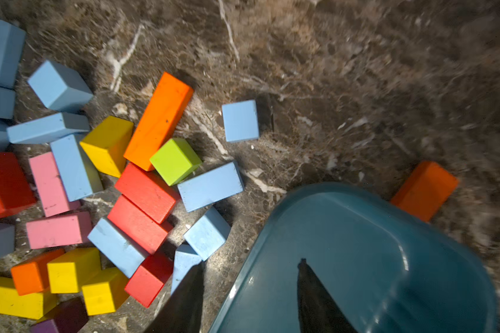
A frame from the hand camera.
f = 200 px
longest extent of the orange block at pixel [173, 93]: 8.8 cm
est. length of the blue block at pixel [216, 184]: 6.2 cm
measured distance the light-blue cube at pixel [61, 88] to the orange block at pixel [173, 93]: 10.3 cm
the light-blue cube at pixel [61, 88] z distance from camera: 18.5 cm
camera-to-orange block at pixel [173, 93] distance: 19.1 cm
